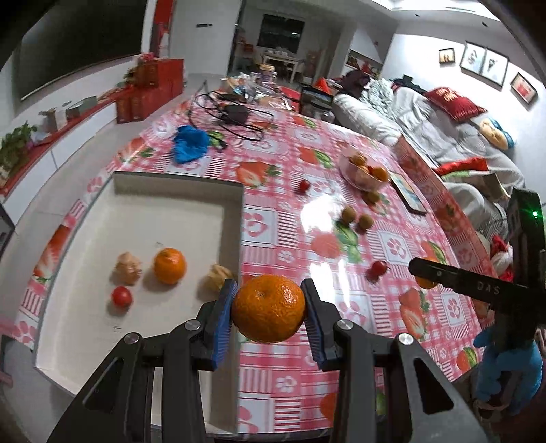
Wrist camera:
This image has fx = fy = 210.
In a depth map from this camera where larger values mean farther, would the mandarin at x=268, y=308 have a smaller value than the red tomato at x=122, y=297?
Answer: yes
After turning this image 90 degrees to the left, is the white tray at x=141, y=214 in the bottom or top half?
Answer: bottom
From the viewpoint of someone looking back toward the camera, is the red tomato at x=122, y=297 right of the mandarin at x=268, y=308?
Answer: yes
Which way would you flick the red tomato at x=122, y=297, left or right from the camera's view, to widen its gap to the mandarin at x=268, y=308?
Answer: left
